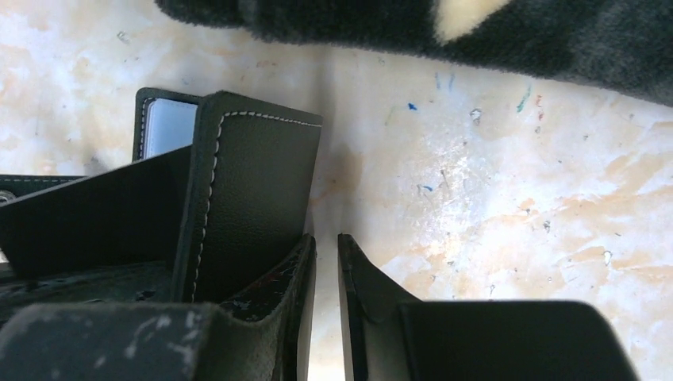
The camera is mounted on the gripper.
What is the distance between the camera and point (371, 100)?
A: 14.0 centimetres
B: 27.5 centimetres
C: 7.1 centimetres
A
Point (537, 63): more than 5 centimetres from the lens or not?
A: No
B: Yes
B
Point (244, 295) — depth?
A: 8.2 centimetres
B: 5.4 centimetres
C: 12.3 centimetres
A
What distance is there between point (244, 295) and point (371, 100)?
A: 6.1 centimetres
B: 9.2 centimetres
B
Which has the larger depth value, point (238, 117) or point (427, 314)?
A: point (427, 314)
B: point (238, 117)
B
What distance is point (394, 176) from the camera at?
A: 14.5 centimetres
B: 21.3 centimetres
A
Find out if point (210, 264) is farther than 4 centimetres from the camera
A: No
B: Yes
B
